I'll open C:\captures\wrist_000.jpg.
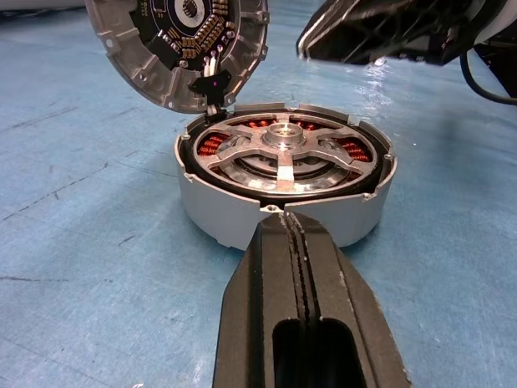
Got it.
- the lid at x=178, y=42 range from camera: 0.152 m
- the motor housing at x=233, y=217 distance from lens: 0.117 m
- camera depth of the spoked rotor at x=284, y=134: 0.146 m
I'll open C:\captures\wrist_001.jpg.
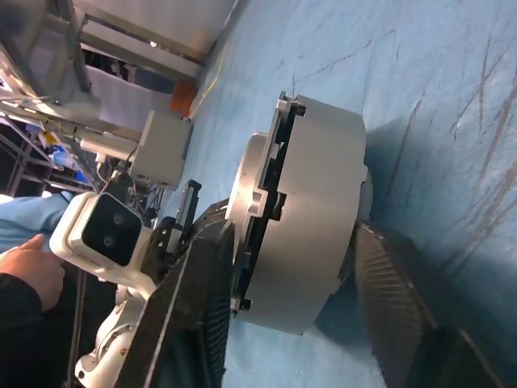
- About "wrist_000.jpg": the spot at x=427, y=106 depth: 0.282 m
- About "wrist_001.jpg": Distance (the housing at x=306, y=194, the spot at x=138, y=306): 0.247 m
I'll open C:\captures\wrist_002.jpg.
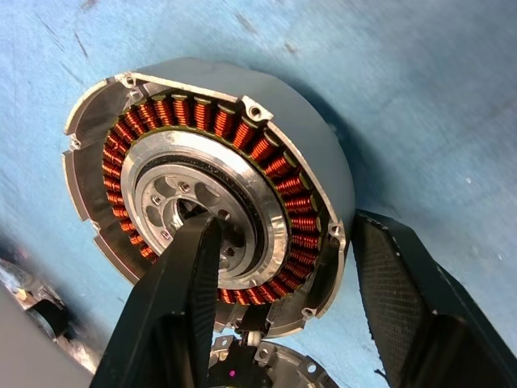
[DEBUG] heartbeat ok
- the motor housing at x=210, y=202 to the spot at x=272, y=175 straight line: 0.023 m
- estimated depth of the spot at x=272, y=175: 0.088 m
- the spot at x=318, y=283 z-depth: 0.106 m
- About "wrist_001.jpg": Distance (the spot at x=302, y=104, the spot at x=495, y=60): 0.063 m
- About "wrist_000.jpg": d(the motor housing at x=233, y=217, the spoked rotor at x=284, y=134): 0.049 m
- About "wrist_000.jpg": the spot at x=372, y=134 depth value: 0.161 m
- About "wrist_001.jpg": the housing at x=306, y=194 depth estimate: 0.100 m
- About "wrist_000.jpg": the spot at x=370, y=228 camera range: 0.135 m
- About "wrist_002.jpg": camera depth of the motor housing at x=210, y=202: 0.098 m
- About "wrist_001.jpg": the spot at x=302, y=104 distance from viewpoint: 0.122 m
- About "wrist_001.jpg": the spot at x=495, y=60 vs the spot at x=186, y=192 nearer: the spot at x=495, y=60
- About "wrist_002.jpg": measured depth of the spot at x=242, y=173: 0.090 m
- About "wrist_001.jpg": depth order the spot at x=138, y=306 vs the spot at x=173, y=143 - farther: the spot at x=173, y=143
